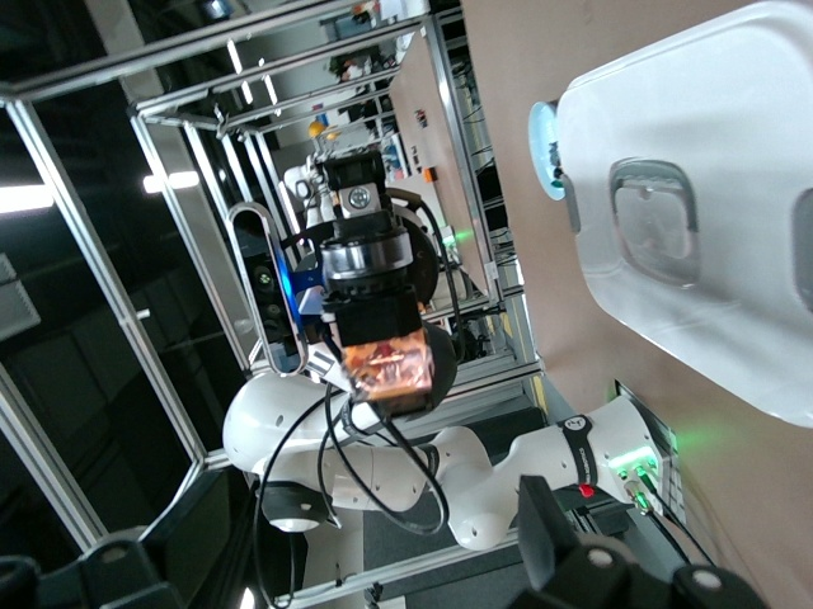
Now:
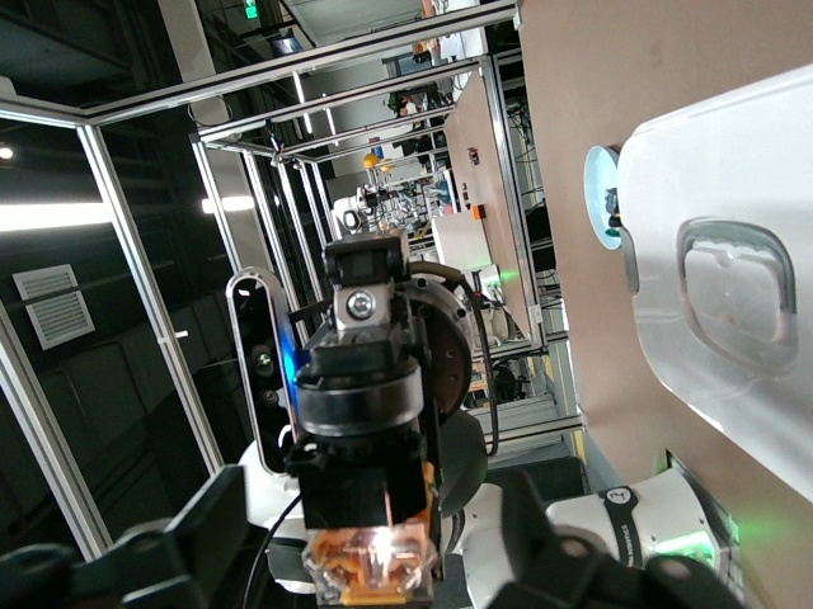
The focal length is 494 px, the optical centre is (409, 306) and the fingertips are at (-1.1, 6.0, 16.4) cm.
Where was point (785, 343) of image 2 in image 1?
[692, 257]
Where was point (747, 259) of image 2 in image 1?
[662, 191]
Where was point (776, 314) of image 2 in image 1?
[685, 234]
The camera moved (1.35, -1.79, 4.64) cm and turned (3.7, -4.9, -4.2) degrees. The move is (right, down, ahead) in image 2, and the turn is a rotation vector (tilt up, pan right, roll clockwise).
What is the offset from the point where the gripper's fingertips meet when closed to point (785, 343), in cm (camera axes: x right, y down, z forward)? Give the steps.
In image 1: (692, 257)
Lens distortion: small, but there's too little parallax to triangulate reliably
Estimated depth ≈ 27.0 cm
Right of the camera ≈ 20.9 cm
Down from the camera ≈ 2.0 cm
From the fingertips = (right, down, depth) - fingertips = (20.9, 2.0, 27.0) - (-1.1, 6.0, 16.4) = (22.0, -4.0, 10.6) cm
Would closing now pinch that exact spot? no
